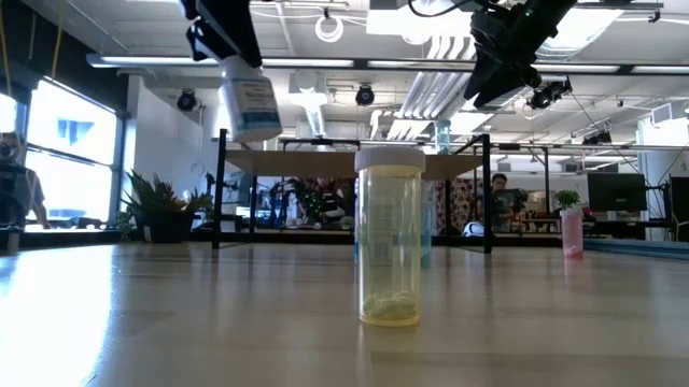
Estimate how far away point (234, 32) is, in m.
0.341
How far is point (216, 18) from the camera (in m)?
0.330
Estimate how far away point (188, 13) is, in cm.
37.7
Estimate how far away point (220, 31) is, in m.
0.341
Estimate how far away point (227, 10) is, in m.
0.342
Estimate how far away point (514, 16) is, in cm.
52.2
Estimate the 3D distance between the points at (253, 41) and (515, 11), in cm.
39.3
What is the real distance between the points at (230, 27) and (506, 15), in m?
0.403
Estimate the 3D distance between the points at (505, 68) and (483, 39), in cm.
10.6
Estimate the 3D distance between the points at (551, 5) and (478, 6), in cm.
9.9
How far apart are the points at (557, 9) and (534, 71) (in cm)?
9.6
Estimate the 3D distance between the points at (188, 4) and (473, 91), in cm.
40.0
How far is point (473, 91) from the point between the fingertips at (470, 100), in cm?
2.6
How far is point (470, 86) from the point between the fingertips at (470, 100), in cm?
2.9
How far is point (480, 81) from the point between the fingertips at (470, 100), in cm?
4.1
